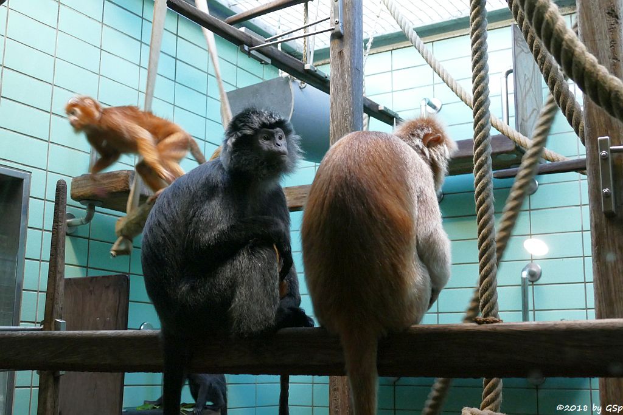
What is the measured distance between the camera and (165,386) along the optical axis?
1.99m

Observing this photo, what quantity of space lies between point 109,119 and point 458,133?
2956mm

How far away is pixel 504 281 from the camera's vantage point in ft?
17.1

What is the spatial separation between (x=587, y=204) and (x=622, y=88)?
4.04 metres

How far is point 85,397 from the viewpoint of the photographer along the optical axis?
11.9 ft

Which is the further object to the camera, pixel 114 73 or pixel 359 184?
pixel 114 73

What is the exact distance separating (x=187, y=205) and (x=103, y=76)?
3046mm

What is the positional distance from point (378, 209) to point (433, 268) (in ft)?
1.08

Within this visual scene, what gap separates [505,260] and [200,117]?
285 cm

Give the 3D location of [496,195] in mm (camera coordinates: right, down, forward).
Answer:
(1537, -96, 5328)

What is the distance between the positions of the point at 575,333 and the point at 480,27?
864 mm

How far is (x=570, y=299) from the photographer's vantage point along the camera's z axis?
4.89 metres

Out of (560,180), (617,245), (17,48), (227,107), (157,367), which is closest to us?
(617,245)

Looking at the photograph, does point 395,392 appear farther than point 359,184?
Yes

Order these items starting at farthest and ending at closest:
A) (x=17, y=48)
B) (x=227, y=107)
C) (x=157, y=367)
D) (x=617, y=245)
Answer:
(x=17, y=48) > (x=227, y=107) > (x=157, y=367) > (x=617, y=245)

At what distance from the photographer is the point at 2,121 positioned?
4.08 metres

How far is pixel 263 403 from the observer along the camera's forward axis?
5941mm

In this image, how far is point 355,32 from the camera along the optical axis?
285cm

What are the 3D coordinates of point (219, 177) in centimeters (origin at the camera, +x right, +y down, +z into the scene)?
(-31, -10, 218)

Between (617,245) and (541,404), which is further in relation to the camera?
(541,404)

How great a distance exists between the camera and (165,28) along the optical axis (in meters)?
5.28

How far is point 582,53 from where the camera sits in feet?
3.96

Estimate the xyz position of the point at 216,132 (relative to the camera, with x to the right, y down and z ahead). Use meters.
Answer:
(-0.86, -0.68, 5.77)
